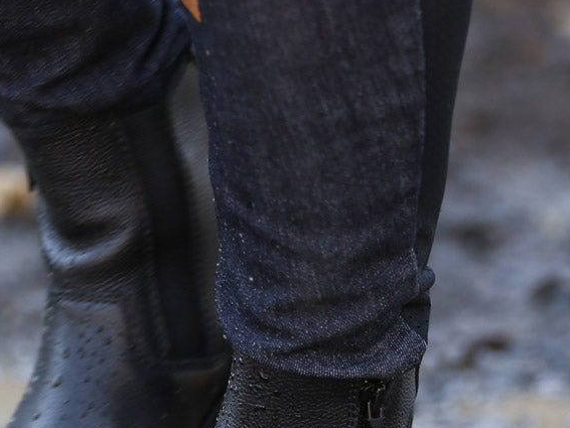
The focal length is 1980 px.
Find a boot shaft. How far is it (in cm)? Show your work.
Location: (135, 217)
Edges: (99, 113), (182, 359)
Size in the image = sqrt((182 - 99)^2 + (359 - 113)^2) = 260 px
Real size ≈ 13.5 cm
Distance from the camera = focal length * real size / size in the image = 1980 * 13.5 / 260 = 102.8 cm
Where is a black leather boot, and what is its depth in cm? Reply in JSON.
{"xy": [91, 399], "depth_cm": 103.2}
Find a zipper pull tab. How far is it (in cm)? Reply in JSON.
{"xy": [375, 420], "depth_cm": 91.0}
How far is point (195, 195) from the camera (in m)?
1.042
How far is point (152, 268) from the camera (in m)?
1.044
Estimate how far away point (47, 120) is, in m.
0.996
